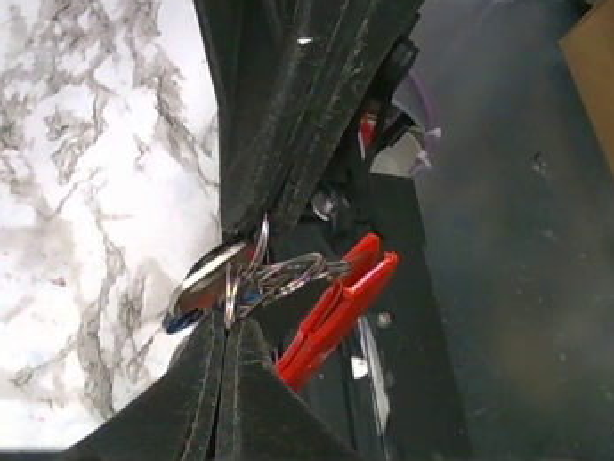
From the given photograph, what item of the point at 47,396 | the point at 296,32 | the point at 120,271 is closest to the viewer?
the point at 296,32

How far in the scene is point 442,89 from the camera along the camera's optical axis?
0.677m

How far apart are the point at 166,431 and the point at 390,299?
433 millimetres

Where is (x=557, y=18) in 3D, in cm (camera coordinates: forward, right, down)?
(82.2, 28.7, -24.3)

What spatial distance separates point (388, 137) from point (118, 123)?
231 millimetres

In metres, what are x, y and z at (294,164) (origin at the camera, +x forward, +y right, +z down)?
(0.133, -0.003, -0.012)

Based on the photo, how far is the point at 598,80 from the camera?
692mm

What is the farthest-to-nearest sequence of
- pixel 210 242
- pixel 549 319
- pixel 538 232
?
pixel 538 232
pixel 549 319
pixel 210 242

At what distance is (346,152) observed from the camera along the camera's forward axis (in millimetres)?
576

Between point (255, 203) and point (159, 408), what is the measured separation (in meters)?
0.051

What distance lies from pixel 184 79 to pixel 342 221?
18.4 cm

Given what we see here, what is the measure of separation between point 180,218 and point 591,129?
0.440 meters

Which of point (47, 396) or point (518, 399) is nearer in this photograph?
point (47, 396)

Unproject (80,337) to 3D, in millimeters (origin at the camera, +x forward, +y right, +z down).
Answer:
(421, -140, 66)

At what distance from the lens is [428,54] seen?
0.703 meters

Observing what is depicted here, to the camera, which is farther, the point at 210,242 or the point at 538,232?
the point at 538,232

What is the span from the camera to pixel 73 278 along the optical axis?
1.450 feet

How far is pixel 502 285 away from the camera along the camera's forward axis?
554 millimetres

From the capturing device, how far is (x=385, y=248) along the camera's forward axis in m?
0.536

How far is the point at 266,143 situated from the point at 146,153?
0.410 meters

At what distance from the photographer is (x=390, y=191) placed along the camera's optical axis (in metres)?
0.574

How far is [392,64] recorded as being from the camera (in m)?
0.479

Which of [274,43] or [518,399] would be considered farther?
[518,399]
